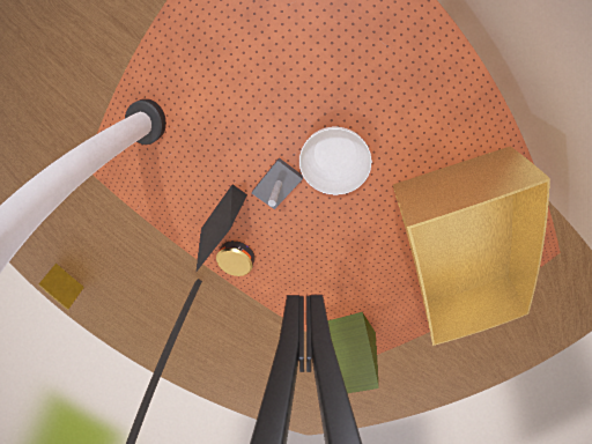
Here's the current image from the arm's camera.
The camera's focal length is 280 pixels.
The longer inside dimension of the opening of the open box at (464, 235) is 14.3 inches.
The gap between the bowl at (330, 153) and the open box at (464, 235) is 2.5 inches.
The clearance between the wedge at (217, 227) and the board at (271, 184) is 0.6 inches.
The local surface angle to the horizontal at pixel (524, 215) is 90°.
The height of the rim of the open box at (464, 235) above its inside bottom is 5.0 inches.
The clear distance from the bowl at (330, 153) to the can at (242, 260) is 8.8 inches.
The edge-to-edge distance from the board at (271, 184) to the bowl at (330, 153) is 0.8 inches.
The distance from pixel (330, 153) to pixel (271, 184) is 4.8 inches.
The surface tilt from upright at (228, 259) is 90°.
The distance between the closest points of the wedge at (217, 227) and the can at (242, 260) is 0.9 inches.
